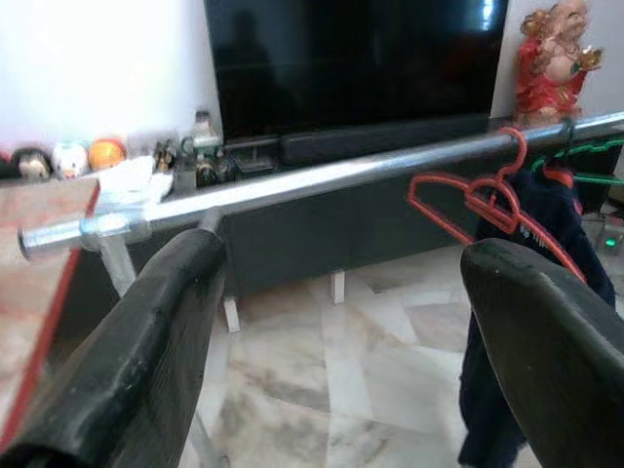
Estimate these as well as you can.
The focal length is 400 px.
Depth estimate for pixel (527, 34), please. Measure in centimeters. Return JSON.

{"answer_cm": 139.3}

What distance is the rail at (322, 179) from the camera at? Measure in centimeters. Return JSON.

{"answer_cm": 34.5}

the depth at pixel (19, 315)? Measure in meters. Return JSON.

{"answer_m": 0.352}

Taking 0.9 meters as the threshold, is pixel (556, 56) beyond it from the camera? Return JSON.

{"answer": true}

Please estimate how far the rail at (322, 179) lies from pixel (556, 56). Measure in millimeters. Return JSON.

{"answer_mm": 1404}

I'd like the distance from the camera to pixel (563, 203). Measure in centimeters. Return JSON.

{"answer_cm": 51.2}

